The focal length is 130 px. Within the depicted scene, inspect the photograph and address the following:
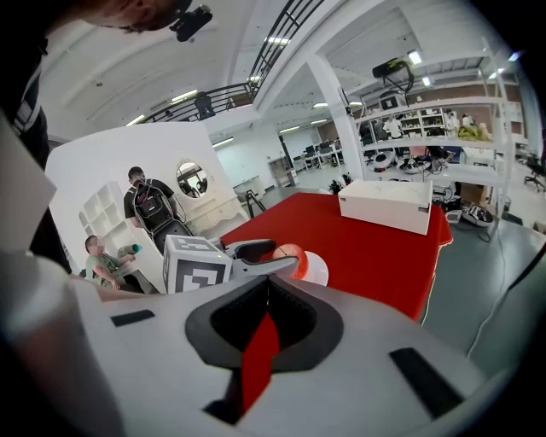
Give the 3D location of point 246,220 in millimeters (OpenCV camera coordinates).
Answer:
(-360, 74, 1842)

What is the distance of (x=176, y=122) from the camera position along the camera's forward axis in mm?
1505

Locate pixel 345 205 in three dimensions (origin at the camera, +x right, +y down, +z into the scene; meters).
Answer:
(0.225, -0.031, 0.358)

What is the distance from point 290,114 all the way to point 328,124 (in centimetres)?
211.7

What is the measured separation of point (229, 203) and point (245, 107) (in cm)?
325.1

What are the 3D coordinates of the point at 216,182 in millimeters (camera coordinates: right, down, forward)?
(-870, -529, 1931)

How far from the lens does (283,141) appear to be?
543.7 cm

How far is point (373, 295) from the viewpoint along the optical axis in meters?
0.160

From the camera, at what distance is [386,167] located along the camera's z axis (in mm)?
1513

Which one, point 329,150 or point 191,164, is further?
point 329,150

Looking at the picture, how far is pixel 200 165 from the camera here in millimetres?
1783

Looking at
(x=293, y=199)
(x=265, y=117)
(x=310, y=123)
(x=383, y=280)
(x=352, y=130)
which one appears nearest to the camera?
(x=383, y=280)

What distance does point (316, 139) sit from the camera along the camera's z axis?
590.5 cm

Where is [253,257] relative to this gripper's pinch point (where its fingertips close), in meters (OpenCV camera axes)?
(-0.028, 0.032, 0.149)

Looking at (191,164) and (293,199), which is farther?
(191,164)

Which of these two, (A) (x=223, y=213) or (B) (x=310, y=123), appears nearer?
(A) (x=223, y=213)

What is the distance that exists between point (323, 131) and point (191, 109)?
5.823m

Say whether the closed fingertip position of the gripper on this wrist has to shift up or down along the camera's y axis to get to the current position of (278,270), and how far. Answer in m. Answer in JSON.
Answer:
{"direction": "down", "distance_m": 0.028}

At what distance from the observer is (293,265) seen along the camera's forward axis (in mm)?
196

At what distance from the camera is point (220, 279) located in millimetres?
132

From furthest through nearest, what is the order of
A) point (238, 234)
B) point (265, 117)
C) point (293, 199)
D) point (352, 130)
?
1. point (265, 117)
2. point (352, 130)
3. point (293, 199)
4. point (238, 234)

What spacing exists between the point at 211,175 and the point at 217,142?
8.923 ft

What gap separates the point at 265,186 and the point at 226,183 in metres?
3.025

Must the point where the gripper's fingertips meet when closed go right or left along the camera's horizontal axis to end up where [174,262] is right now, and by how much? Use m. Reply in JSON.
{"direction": "left", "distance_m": 0.088}

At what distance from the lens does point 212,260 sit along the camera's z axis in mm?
128

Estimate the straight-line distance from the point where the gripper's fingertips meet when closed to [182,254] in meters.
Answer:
0.082

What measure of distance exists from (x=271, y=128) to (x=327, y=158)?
10.185 ft
